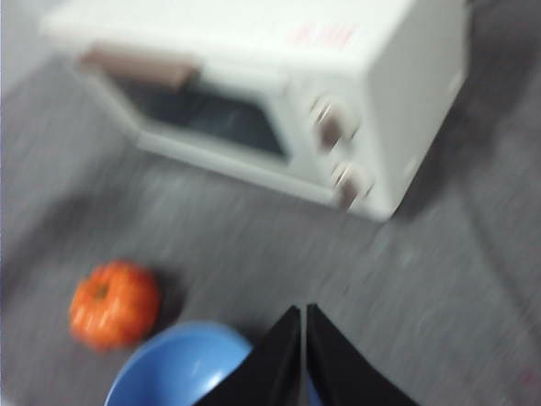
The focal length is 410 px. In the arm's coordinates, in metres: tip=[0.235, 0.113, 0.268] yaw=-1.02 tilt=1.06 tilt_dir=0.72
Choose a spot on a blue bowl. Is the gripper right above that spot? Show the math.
Blue bowl: at (174, 375)
Going straight down, the gripper lands: below the image
Offset right in the image ~ -0.181 m
Offset up in the image ~ 0.065 m
Image right, in the arm's axes = (cos(yaw), sin(yaw)) = (cos(-1.02), sin(-1.02)) = (0.523, -0.852)
Image up, in the arm's axes = (-sin(yaw), cos(yaw)) = (0.852, 0.523)
Move = offset right * image right + offset up * image up = -0.181 * (0.523, -0.852) + 0.065 * (0.852, 0.523) = (-0.039, 0.188) m
Target = tip + move = (0.235, 0.113) + (-0.039, 0.188) = (0.196, 0.301) m
Distance to move = sqrt((-0.039)**2 + 0.188**2) = 0.192 m
Lined up (within 0.02 m)? 0.192 >= 0.02, so no
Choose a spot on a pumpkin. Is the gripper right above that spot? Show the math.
Pumpkin: at (114, 305)
Going straight down, the gripper lands: below the image
Offset right in the image ~ -0.234 m
Offset up in the image ~ 0.121 m
Image right, in the arm's axes = (cos(yaw), sin(yaw)) = (cos(-1.02), sin(-1.02)) = (0.523, -0.852)
Image up, in the arm's axes = (-sin(yaw), cos(yaw)) = (0.852, 0.523)
Move = offset right * image right + offset up * image up = -0.234 * (0.523, -0.852) + 0.121 * (0.852, 0.523) = (-0.019, 0.263) m
Target = tip + move = (0.235, 0.113) + (-0.019, 0.263) = (0.216, 0.376) m
Distance to move = sqrt((-0.019)**2 + 0.263**2) = 0.264 m
Lined up (within 0.02 m)? 0.264 >= 0.02, so no
